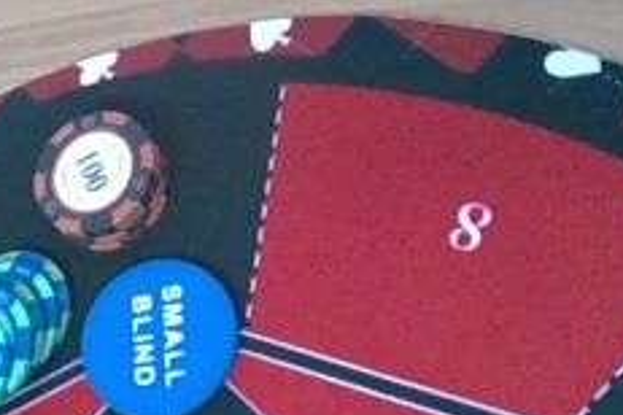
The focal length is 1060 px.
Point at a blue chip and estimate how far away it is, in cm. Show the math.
Location: (160, 327)
Edge pixels: (103, 396), (218, 281)
Size in the image = √((218 - 103)² + (396 - 281)²) = 163 px
Actual size ≈ 4.7 cm
Distance from the camera = focal length · actual size / size in the image = 1060 · 4.7 / 163 = 30.6 cm
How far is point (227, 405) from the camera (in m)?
0.296
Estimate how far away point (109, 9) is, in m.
0.359
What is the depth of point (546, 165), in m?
0.284
